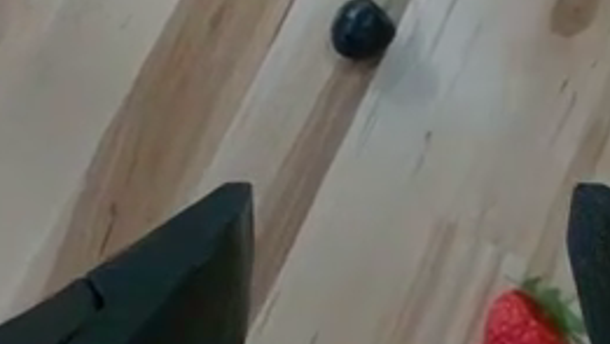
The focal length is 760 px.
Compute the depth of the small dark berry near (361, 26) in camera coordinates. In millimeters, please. Approximately 302 millimeters.
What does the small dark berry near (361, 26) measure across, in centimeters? Approximately 2.5 centimeters.
